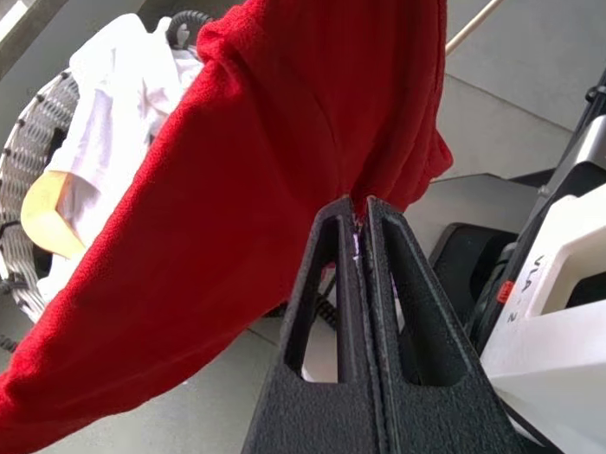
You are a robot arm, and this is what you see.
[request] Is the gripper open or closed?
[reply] The gripper is closed, with its finger tips together.
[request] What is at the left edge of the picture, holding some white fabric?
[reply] It is a grey and white woven basket.
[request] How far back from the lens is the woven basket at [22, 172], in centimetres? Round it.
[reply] 69cm
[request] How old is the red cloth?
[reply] Can't tell from the photo.
